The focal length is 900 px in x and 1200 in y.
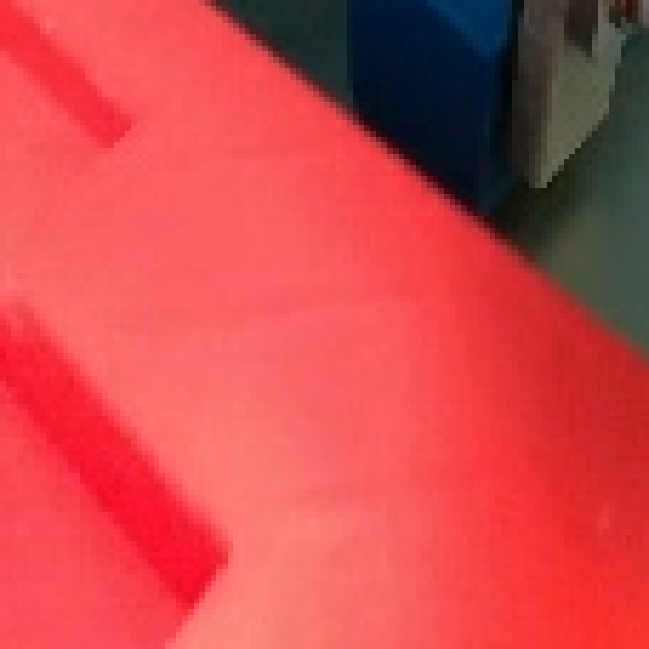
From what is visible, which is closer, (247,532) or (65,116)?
(247,532)

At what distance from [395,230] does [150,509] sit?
31 millimetres

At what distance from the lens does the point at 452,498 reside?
67mm

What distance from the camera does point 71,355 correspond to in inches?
3.03

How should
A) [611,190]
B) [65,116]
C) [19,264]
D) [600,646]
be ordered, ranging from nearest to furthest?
[600,646]
[19,264]
[65,116]
[611,190]

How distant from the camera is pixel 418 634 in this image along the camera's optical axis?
0.208 ft

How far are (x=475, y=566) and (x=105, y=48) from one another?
0.06 m

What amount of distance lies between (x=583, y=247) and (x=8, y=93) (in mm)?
87

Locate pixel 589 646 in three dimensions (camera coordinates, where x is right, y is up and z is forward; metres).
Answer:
(0.018, -0.017, 0.062)

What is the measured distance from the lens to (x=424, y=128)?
0.16 meters

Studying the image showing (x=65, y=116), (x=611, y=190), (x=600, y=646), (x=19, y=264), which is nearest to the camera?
(x=600, y=646)

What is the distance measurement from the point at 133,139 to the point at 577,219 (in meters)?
0.08

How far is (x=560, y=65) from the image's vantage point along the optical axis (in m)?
0.13

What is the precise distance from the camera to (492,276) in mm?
76

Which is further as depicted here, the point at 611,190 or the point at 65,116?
the point at 611,190

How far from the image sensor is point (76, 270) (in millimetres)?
81

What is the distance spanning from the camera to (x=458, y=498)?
67 millimetres

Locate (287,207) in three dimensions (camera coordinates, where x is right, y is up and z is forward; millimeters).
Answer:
(-3, 8, 81)

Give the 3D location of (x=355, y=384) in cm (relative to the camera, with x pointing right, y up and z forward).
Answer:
(0.3, -0.4, 7.2)

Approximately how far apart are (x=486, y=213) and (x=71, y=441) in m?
0.07

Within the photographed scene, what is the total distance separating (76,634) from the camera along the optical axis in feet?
0.38

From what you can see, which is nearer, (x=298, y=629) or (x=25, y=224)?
(x=298, y=629)

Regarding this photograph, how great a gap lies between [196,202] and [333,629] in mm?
33
